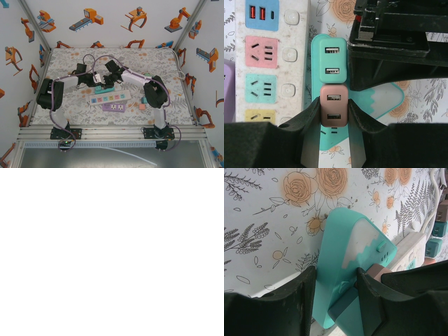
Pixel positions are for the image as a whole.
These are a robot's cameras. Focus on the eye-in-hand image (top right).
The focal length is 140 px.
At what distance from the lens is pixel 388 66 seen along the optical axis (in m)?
0.119

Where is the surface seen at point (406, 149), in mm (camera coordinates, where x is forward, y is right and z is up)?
(31, 16, -15)

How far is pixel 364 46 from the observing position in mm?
89

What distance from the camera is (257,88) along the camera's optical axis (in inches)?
6.28

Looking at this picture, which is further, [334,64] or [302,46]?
[302,46]

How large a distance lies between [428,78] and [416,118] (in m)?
0.160

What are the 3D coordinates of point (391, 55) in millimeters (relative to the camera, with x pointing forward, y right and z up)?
(90, 36, 19)

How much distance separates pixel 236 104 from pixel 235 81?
0.026 m

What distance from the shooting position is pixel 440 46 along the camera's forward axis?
0.304 feet

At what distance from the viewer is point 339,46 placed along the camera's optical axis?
4.70 inches

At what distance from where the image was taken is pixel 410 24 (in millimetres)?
80

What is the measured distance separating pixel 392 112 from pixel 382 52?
0.548ft

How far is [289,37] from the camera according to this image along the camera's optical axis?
6.18 inches

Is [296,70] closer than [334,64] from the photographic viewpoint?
No

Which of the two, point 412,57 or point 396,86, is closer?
point 412,57

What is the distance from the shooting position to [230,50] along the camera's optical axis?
0.175 metres

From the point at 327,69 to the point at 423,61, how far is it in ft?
0.237
